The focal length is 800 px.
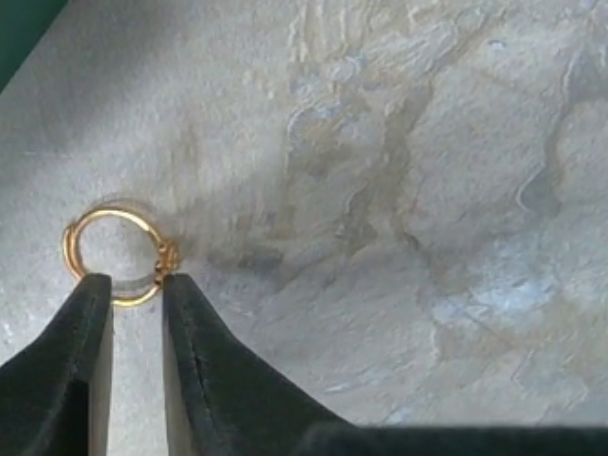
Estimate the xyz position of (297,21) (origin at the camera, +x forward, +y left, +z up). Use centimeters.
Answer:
(14.0, 0.2, 3.6)

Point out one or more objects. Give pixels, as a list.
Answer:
- small gold ring (119, 255)

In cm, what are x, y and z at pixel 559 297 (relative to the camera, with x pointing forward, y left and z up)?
(16.0, -4.6, -1.3)

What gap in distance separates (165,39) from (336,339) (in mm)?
68

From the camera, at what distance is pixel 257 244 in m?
0.157

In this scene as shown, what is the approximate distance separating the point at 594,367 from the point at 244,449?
111 mm

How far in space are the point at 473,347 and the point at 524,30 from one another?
0.061 metres

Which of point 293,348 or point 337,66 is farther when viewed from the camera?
point 293,348

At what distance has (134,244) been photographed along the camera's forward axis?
157mm

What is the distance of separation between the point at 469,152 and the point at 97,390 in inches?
3.17

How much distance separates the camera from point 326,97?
14.5cm

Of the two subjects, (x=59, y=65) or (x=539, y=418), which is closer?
(x=59, y=65)

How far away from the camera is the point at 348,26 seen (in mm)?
141

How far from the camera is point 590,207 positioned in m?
0.153

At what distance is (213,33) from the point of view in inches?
5.55

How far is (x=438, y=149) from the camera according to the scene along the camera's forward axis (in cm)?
14.9

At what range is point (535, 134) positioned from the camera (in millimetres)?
148
